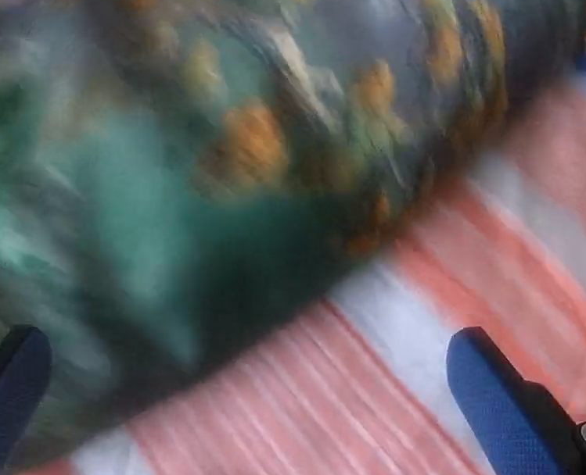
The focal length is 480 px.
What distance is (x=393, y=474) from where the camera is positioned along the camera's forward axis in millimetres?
140

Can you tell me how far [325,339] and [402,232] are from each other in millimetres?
53

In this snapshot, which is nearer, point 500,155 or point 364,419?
point 364,419

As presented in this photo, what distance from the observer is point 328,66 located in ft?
0.56

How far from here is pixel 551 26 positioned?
0.19 metres

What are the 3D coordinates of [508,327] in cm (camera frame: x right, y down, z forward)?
(8.3, 3.6, 17.1)

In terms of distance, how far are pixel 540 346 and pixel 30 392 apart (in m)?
0.17

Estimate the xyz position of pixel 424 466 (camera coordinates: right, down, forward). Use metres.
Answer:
(0.044, 0.074, 0.141)

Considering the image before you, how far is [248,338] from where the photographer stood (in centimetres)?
15.9

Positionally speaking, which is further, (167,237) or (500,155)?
(500,155)

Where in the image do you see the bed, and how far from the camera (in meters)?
[407, 458], 0.142 meters

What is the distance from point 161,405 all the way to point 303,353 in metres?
0.05

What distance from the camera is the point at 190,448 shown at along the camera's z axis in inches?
5.64

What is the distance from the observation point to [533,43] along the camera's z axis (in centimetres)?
19.0

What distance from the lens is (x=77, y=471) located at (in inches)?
5.43

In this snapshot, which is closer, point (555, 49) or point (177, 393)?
point (177, 393)

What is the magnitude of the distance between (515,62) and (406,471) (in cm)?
16.8

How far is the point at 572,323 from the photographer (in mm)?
172
